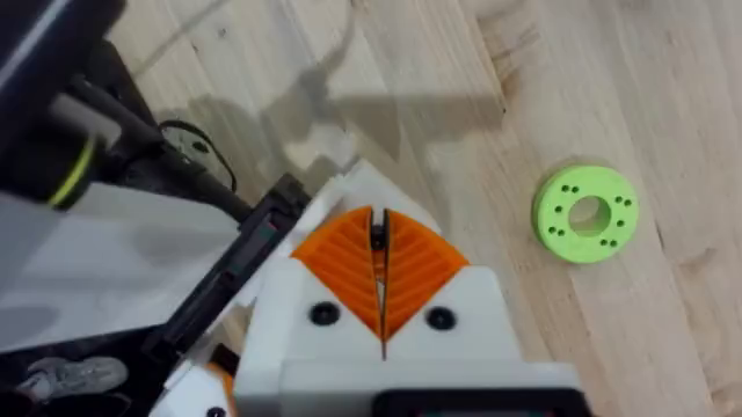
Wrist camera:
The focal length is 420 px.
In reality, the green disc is 0.09 m wide.
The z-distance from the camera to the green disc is 0.38 m.
